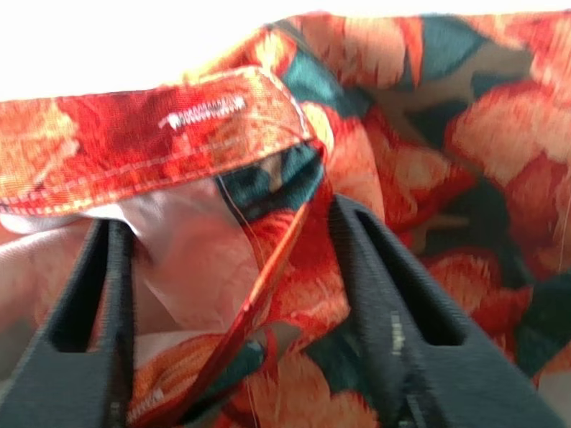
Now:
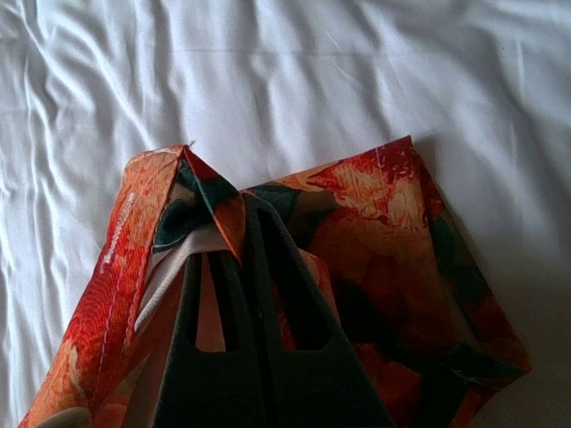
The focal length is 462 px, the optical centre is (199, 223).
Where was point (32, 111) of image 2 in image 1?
out of view
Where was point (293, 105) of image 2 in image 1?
out of view
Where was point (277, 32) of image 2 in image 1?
out of view
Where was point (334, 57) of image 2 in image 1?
out of view
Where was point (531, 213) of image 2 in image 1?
out of view
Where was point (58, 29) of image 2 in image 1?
out of view
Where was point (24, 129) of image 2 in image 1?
out of view
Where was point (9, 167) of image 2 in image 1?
out of view
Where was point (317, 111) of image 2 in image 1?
out of view
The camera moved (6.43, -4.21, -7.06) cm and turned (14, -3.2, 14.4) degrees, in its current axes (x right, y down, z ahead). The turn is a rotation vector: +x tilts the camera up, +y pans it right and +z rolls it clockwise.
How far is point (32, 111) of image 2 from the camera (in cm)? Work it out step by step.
Same point in image 1: out of view, so can't triangulate
Depth by eye ≈ 37.7 cm
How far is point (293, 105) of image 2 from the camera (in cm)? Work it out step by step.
Same point in image 1: out of view, so can't triangulate
Depth by eye ≈ 28.5 cm
